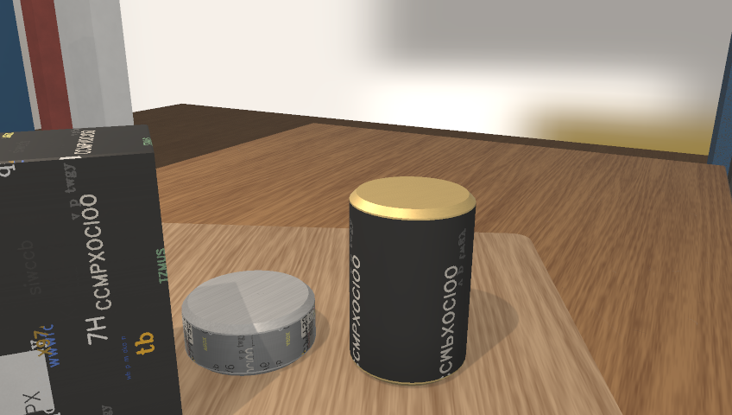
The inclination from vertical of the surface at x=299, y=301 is 89 degrees.
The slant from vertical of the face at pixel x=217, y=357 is 0 degrees.
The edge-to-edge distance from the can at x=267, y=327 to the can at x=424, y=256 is 24 mm.
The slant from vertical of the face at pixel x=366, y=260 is 0 degrees.
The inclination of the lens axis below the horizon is 18 degrees.
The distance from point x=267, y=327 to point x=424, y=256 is 105 mm.
